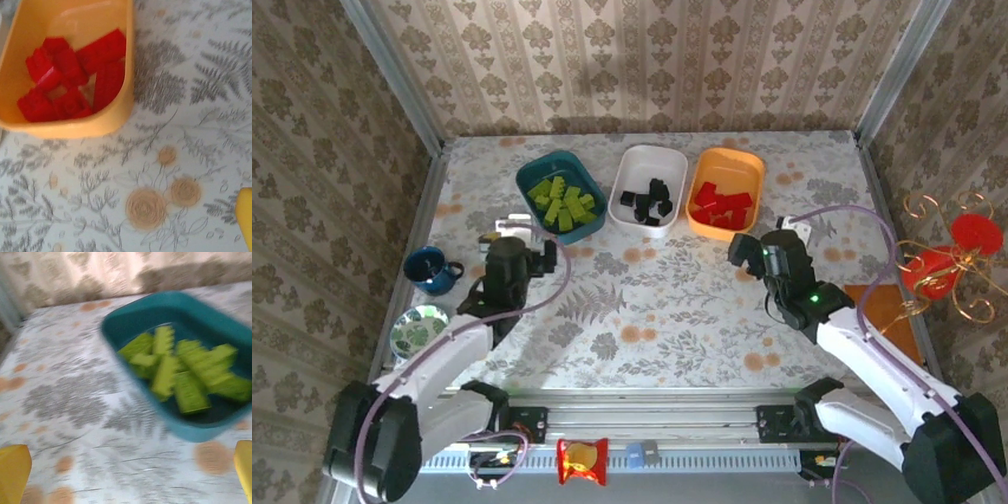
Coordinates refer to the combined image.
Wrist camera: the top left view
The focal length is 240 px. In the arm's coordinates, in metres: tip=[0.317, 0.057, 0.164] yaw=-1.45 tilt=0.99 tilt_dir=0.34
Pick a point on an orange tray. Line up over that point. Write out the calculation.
Orange tray: at (68, 126)
Going straight down, the gripper lands at: (166, 228)
Offset right in the image ≈ -0.070 m
Offset up in the image ≈ 0.083 m
Image right, in the arm's axes = (cos(yaw), sin(yaw)) = (cos(-1.45), sin(-1.45)) = (0.121, -0.993)
Image up, in the arm's axes = (-sin(yaw), cos(yaw)) = (0.993, 0.121)
Move = offset right × image right + offset up × image up = -0.070 × (0.121, -0.993) + 0.083 × (0.993, 0.121) = (0.074, 0.080) m
New position = tip + move = (0.317, 0.057) + (0.074, 0.080) = (0.391, 0.137) m
Distance to move = √(0.074² + 0.080²) = 0.109 m
Lined up before the move (within 0.02 m)? 0.109 ≥ 0.02, so no
